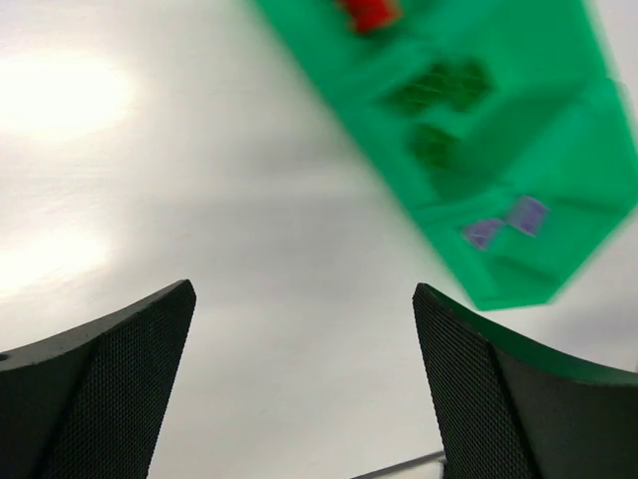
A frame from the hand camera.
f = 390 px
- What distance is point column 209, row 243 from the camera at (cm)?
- 29.9 cm.
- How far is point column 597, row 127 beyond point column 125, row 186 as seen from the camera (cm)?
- 6.4 cm.
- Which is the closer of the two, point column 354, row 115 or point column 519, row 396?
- Point column 519, row 396.
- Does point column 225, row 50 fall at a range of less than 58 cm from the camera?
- Yep.
